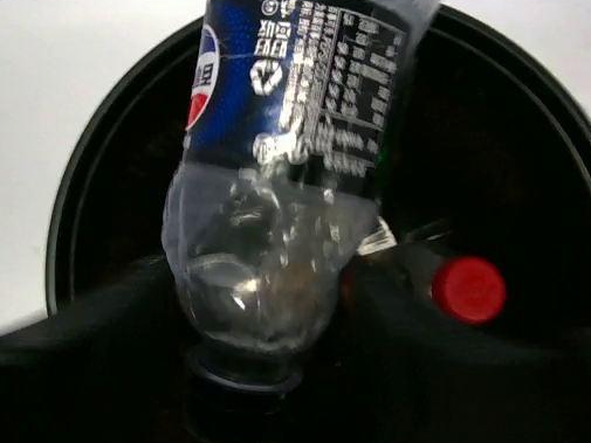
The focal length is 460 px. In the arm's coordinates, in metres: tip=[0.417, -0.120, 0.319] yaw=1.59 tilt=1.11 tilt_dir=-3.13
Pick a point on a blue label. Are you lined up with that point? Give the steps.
Blue label: at (297, 83)
Spot straight below the gripper: (262, 262)
Gap right in the picture ≈ 0.010 m
Gap up in the picture ≈ 0.041 m
Picture right, in the arm's axes = (cos(yaw), sin(yaw)) = (cos(1.59), sin(1.59)) = (-0.019, 1.000)
Picture up, in the arm's axes = (-sin(yaw), cos(yaw)) = (-1.000, -0.019)
Move = gap right × picture right + gap up × picture up = 0.010 × (-0.019, 1.000) + 0.041 × (-1.000, -0.019) = (-0.041, 0.009) m
Target = tip + move = (0.417, -0.120) + (-0.041, 0.009) = (0.376, -0.111) m
Distance to move = √((-0.041)² + 0.009²) = 0.042 m
Lined up (within 0.02 m)? 0.042 ≥ 0.02, so no
